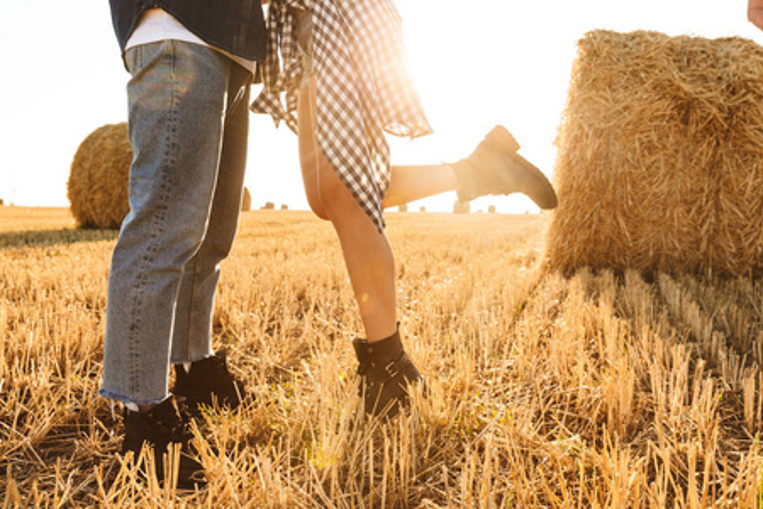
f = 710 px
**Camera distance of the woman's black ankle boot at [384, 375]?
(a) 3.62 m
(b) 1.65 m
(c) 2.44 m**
(b) 1.65 m

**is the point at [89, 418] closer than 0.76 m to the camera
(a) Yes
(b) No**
(b) No

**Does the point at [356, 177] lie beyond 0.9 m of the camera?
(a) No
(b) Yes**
(b) Yes

